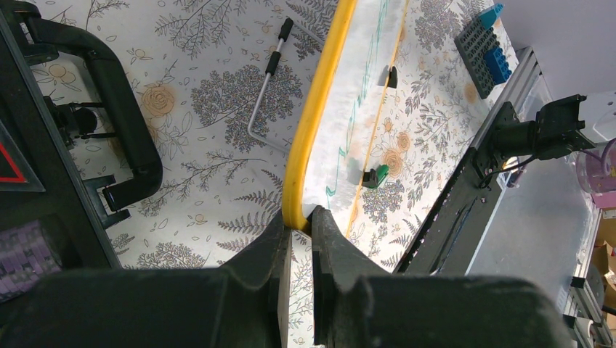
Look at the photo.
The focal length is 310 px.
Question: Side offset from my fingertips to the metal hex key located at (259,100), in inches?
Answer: 2.1 inches left

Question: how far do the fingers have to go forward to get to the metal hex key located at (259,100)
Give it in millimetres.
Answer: ~201 millimetres

